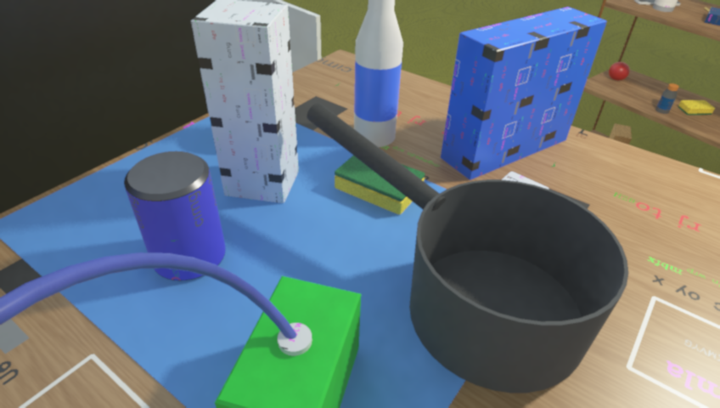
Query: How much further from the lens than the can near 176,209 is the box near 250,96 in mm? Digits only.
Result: 71
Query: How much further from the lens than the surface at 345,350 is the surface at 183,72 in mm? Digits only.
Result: 643
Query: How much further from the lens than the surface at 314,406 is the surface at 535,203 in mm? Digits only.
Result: 164
